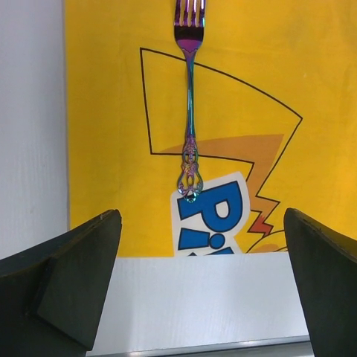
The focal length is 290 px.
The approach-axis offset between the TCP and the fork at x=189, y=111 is 13.8 cm.
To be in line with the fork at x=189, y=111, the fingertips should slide 1.1 cm left.
